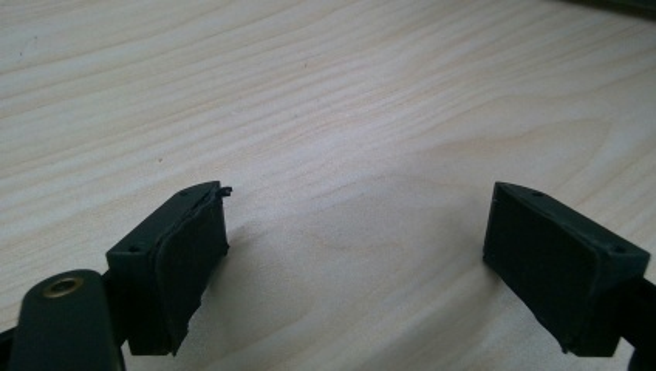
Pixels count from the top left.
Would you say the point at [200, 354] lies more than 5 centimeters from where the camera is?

yes

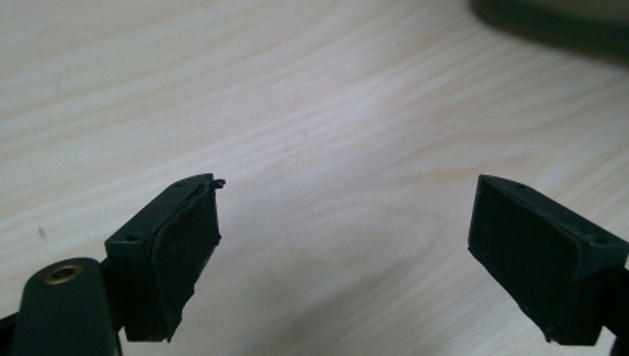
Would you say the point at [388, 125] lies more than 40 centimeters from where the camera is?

no

